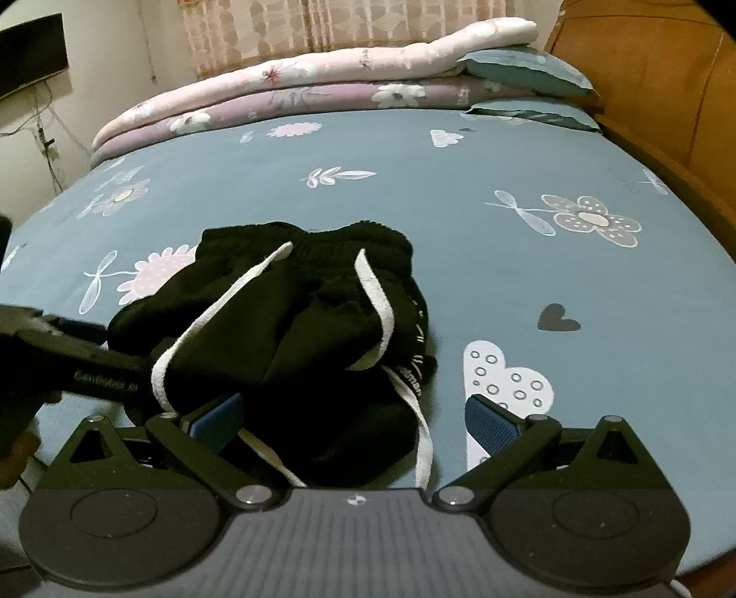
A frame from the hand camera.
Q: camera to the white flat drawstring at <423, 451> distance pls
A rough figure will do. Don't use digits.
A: Nineteen centimetres.
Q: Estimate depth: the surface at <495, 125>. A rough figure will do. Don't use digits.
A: Seventy-two centimetres.
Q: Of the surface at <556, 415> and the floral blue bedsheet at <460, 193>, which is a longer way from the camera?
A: The floral blue bedsheet at <460, 193>.
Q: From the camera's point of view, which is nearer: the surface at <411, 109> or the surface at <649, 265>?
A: The surface at <649, 265>.
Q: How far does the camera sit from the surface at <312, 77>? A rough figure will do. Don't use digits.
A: Eighty-eight centimetres.
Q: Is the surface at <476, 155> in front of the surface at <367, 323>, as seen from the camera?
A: No.
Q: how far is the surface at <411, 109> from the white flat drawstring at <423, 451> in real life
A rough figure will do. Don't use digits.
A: One hundred one centimetres.
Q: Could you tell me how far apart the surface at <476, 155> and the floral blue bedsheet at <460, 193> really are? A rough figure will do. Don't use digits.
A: Eighteen centimetres.
